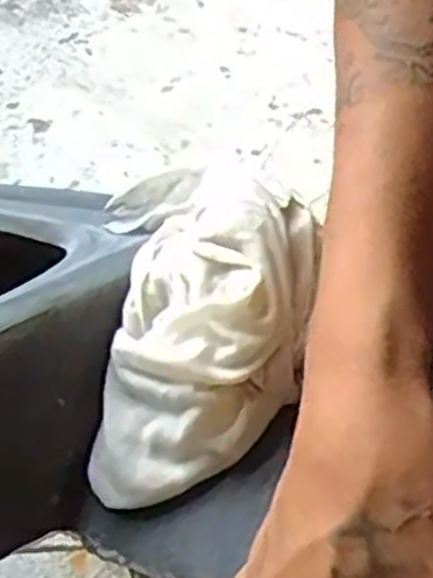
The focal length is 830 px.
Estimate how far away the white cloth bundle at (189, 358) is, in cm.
35.3
